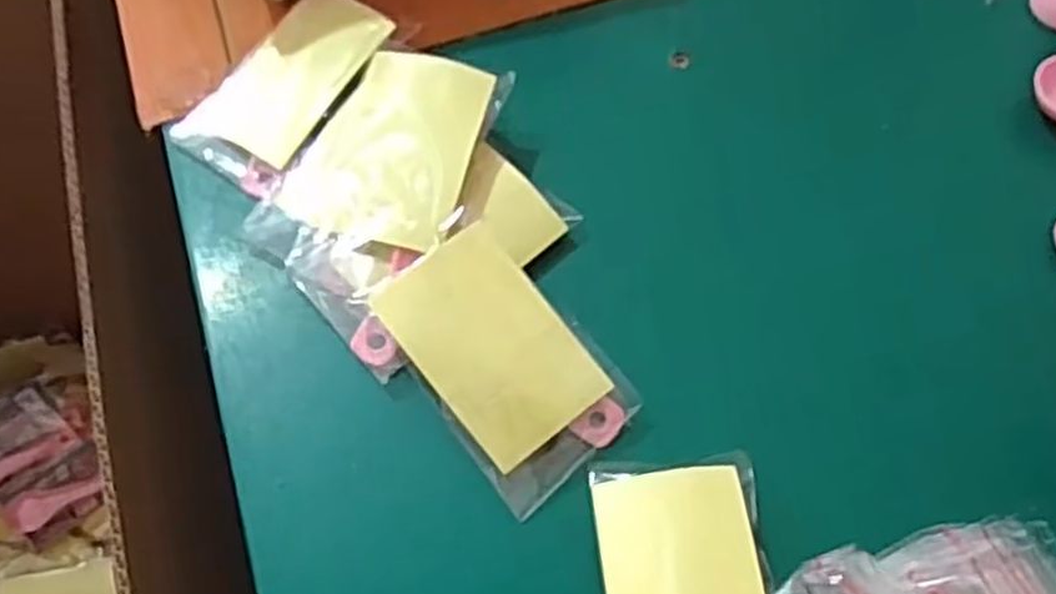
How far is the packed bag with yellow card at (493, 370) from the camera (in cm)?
37.9
